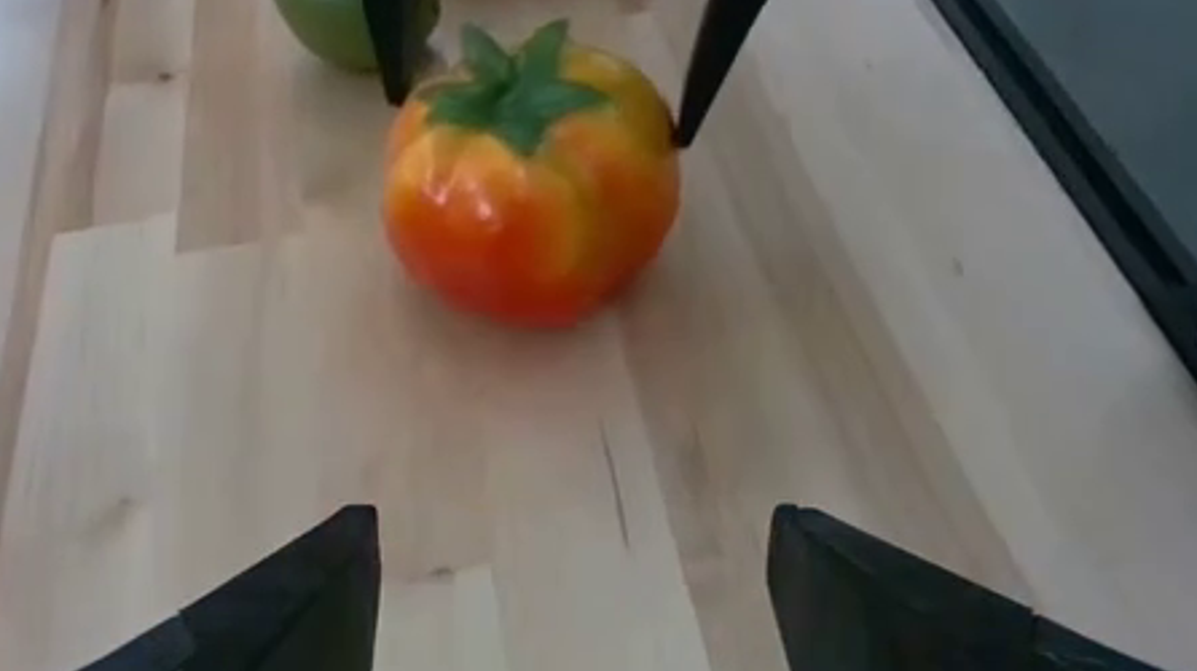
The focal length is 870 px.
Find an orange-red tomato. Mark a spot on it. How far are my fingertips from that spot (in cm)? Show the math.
Where the fingertips would meet: pixel (579, 541), depth ≈ 11.0 cm
Orange-red tomato: pixel (535, 178), depth ≈ 20.6 cm
Forward = object depth - fingertip depth = 20.6 - 11.0 = 9.6 cm
Right of the fingertips ≈ -0.1 cm
Down from the fingertips ≈ -6.9 cm
Straight-line distance = sqrt(forward^2 + right^2 + down^2) = sqrt(9.6^2 + (-0.1)^2 + (-6.9)^2) = 11.8 cm
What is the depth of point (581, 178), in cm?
20.7
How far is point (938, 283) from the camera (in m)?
0.247
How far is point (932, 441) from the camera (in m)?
0.221
